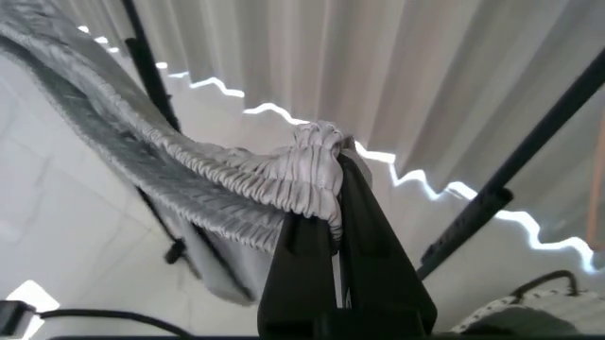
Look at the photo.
Tell me if the spot at pixel [525, 195] is nearer to the camera than 50 cm. True or false? false
In this picture, how far from the camera is the spot at pixel [332, 115], in centimetres? Roughly 142 cm from the viewpoint.
Depth reading at the spot at pixel [103, 30], in centimetres? It's roughly 186 cm from the lens.
What's the depth to the spot at pixel [509, 242], in centimetres? Maybe 122 cm.
